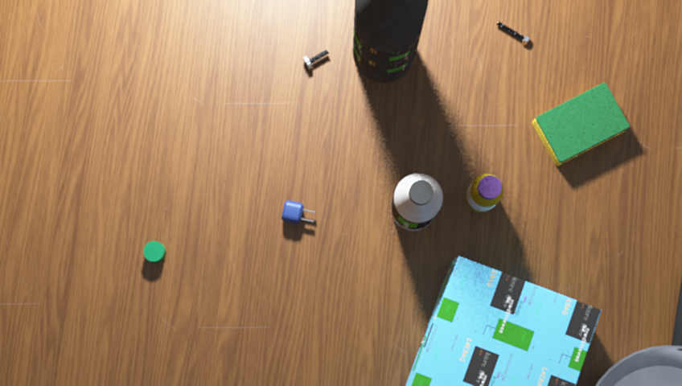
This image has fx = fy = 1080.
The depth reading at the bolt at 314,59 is five feet.
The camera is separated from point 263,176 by five feet.
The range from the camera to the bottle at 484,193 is five feet.
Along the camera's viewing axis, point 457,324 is four feet out.
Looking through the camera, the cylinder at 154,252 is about five feet away.
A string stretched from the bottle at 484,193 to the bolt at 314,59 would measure one foot.
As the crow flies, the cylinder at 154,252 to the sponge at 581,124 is two feet.
